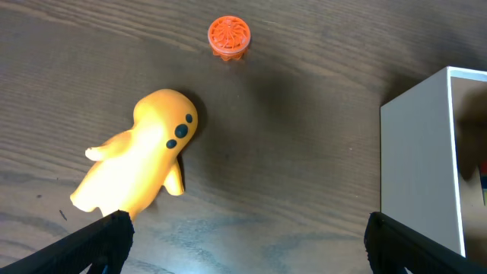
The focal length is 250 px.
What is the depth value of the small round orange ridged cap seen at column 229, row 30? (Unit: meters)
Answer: Looks like 0.298 m.
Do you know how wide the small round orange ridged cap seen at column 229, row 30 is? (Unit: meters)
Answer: About 0.051 m across.
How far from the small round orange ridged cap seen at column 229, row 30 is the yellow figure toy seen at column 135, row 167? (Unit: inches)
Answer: I get 7.5 in.
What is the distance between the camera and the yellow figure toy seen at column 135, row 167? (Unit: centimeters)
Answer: I'd estimate 21.8 cm.
